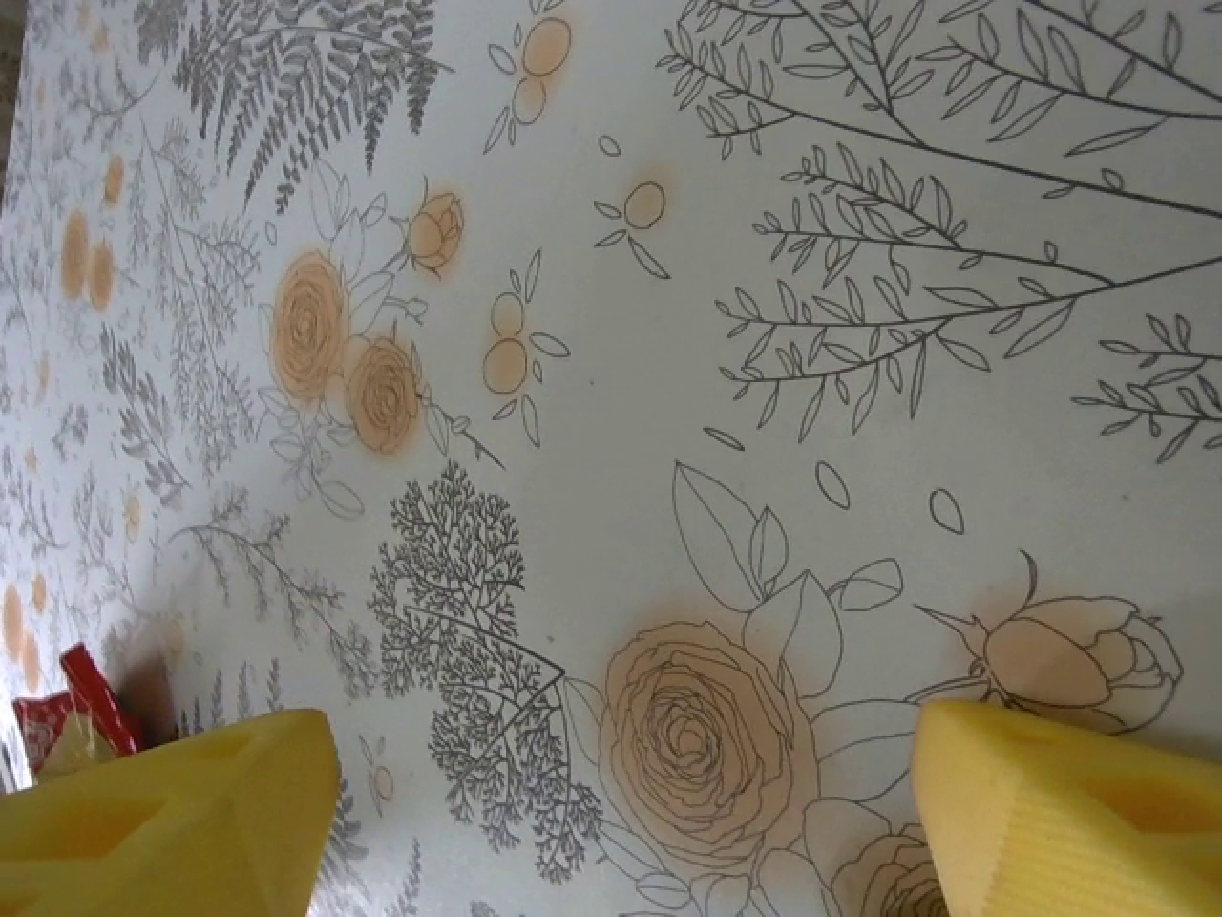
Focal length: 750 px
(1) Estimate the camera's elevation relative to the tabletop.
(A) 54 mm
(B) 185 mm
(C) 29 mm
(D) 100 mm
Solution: (D) 100 mm
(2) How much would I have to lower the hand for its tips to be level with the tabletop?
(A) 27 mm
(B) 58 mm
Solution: (A) 27 mm
